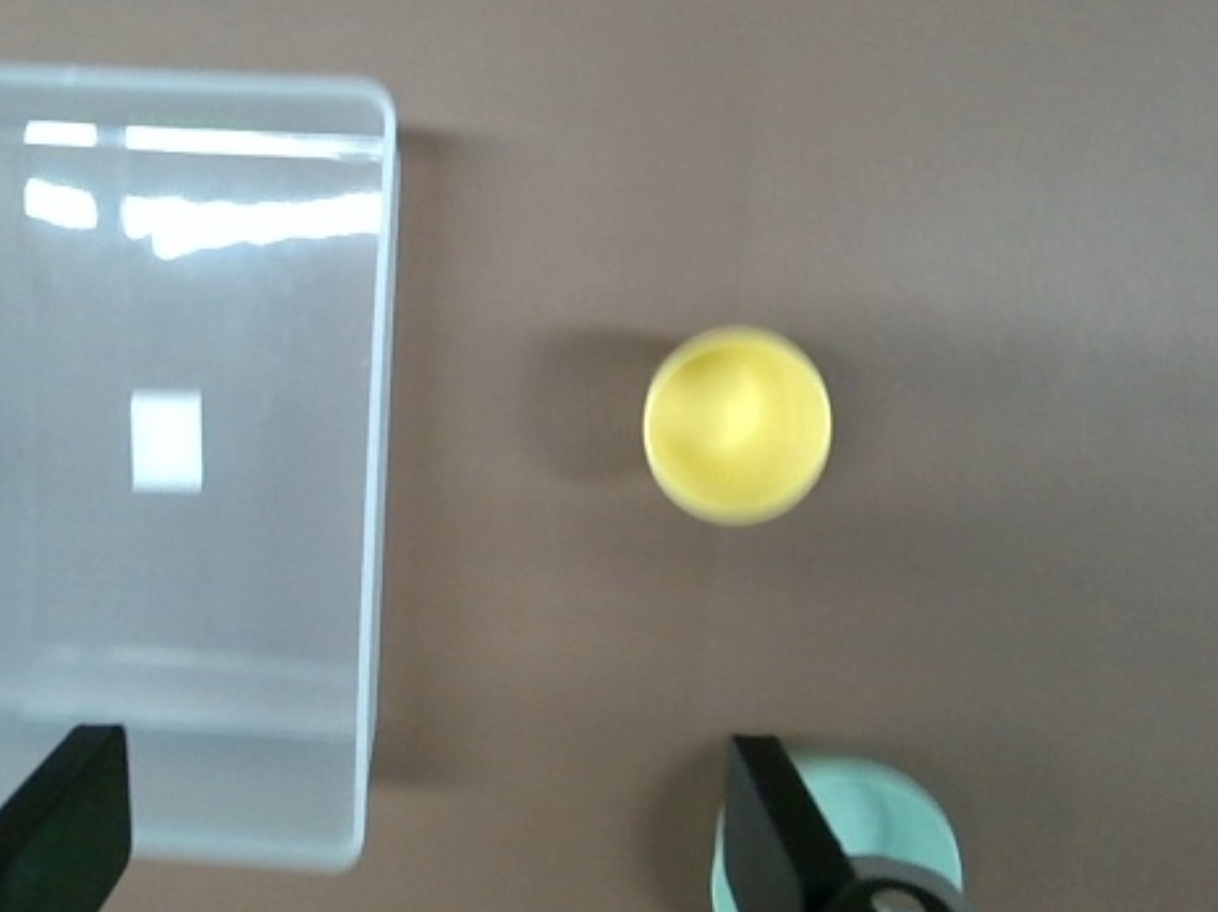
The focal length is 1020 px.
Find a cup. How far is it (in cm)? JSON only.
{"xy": [737, 425], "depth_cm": 48.9}
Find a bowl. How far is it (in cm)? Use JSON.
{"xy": [904, 829], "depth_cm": 50.9}
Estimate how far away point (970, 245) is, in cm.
48.5
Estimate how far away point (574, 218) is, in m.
0.488
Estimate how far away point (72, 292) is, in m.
0.498
